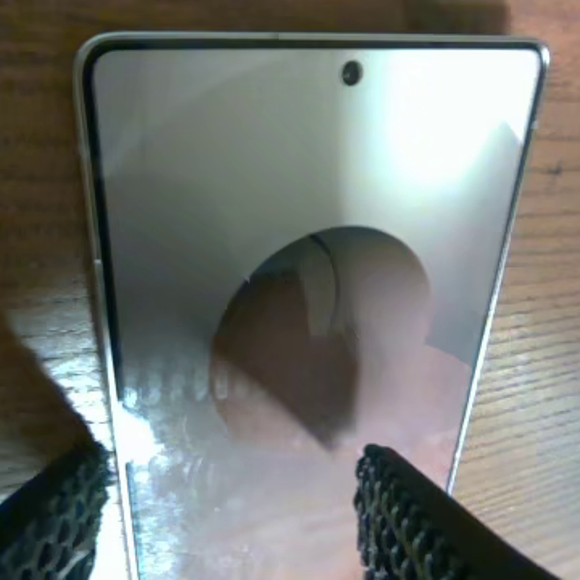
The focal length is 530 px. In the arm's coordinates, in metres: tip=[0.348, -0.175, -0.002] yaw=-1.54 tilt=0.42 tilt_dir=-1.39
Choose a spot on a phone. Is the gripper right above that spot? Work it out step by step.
Phone: at (303, 158)
Where the gripper would land: (218, 464)
Gap right in the image: about 0.013 m
Gap up in the image: about 0.056 m
Image right, in the arm's axes = (cos(yaw), sin(yaw)) = (cos(-1.54), sin(-1.54)) = (0.031, -1.000)
Image up, in the arm's axes = (-sin(yaw), cos(yaw)) = (1.000, 0.031)
Move = gap right * image right + gap up * image up = 0.013 * (0.031, -1.000) + 0.056 * (1.000, 0.031) = (0.056, -0.011) m
Goal = tip + move = (0.348, -0.175) + (0.056, -0.011) = (0.404, -0.186) m
Length of the move = sqrt(0.056^2 + (-0.011)^2) = 0.057 m
Lined up (within 0.02 m)? 0.057 >= 0.02, so no
